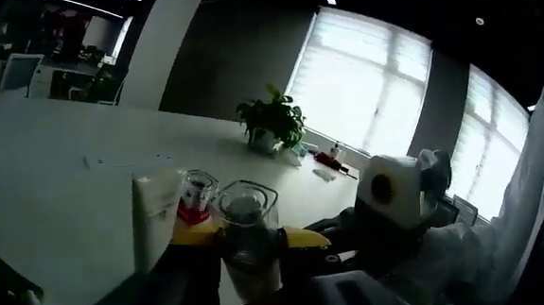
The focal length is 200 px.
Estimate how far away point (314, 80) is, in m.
2.505
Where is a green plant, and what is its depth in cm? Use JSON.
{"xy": [277, 117], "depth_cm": 105.9}
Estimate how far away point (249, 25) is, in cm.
290.4
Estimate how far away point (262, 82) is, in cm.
276.9
